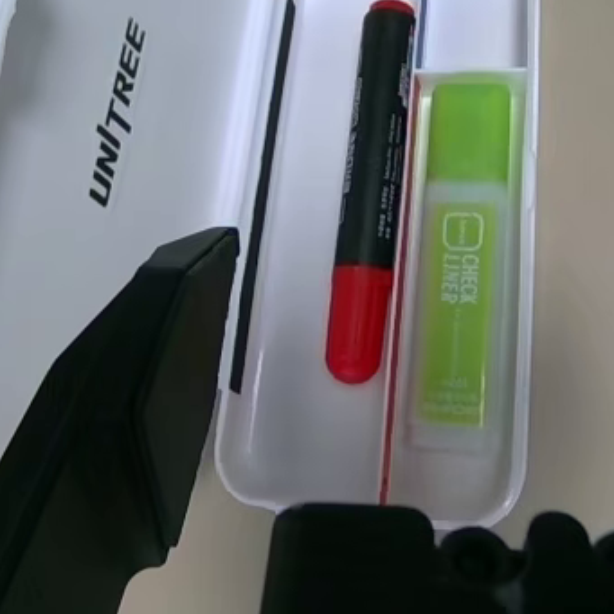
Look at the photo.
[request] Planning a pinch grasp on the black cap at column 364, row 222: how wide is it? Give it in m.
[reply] 0.018
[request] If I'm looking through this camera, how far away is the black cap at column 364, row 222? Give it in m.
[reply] 0.212
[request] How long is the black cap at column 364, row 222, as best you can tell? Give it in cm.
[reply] 12.4
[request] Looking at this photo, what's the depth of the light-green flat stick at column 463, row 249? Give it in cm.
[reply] 20.7
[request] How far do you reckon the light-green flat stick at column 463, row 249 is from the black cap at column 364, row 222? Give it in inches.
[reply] 1.2
